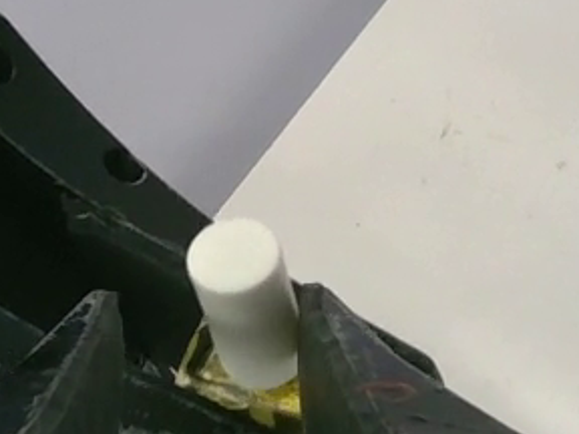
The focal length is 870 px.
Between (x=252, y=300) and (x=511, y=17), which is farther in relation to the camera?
(x=511, y=17)

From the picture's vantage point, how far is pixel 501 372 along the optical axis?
471 millimetres

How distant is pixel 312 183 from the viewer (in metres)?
0.66

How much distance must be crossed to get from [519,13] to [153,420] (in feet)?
1.72

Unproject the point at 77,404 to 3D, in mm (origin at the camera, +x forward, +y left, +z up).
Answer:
(95, 24, -21)

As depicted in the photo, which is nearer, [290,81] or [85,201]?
[85,201]

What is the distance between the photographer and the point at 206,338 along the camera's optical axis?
169 millimetres

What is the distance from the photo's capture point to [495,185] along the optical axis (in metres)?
0.54

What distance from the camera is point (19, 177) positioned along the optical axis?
0.17m

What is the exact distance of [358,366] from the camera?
10.5 cm

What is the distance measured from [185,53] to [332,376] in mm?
631

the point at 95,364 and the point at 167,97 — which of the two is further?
the point at 167,97

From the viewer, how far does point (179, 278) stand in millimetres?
173

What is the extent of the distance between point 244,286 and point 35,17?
0.57 meters

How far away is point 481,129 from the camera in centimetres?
57.7

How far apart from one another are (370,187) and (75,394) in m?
0.53

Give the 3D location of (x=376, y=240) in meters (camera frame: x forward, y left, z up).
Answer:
(0.585, -0.056, -0.015)

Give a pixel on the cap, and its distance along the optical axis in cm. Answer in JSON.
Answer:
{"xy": [242, 284], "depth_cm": 13.4}
